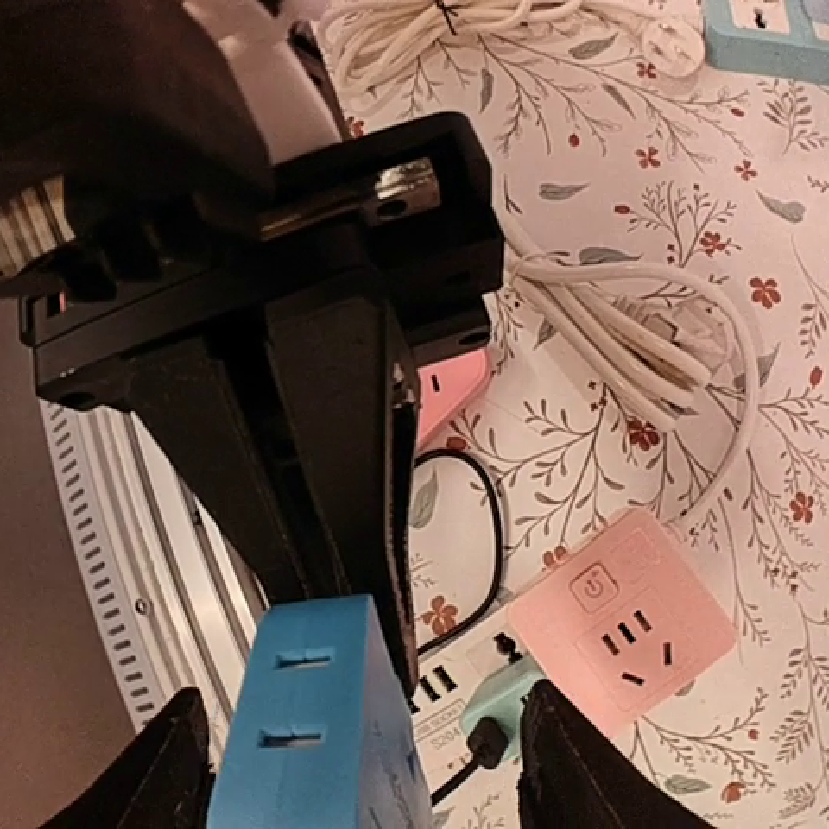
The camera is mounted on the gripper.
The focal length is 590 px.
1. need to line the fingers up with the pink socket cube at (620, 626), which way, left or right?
Right.
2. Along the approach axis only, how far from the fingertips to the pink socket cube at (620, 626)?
6.0 cm.
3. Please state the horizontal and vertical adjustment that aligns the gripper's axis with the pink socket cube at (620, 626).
8.3 cm right / 4.5 cm down.
